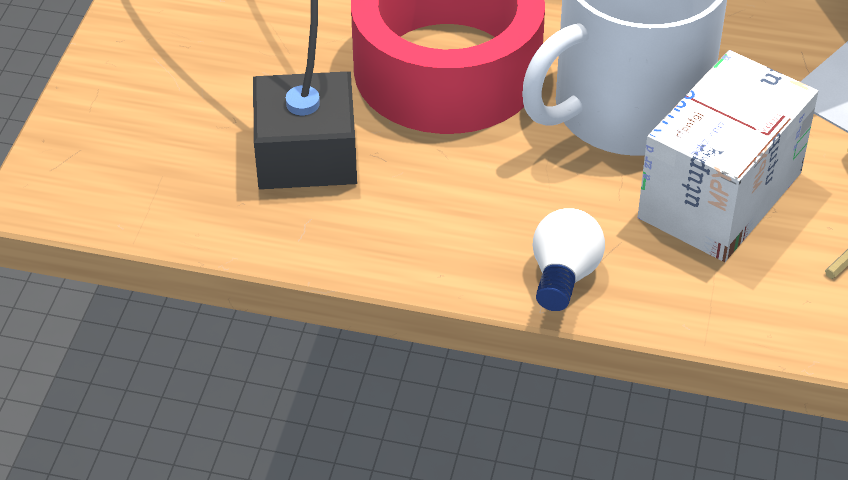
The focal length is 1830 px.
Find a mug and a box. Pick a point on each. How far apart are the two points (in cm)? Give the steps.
Mug: at (623, 66), depth ~ 93.7 cm
Box: at (726, 154), depth ~ 89.6 cm
Gap across the image ~ 6.6 cm
Depth gap = 93.7 - 89.6 = 4.1 cm
Total distance = sqrt(gap across the image**2 + depth gap**2) = sqrt(6.6**2 + 4.1**2) = 7.8 cm
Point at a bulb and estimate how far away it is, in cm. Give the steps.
Position in the image: (565, 254)
Opposite edges: (536, 259), (601, 259)
Apparent size = 601 - 536 = 65 px
Physical size ~ 3.2 cm
Depth = focal length * physical size / apparent size = 1830 * 3.2 / 65 = 90.1 cm
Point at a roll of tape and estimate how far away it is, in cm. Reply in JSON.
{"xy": [444, 75], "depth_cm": 96.2}
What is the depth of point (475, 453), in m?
1.865
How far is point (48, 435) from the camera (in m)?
1.883
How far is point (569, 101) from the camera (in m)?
0.972
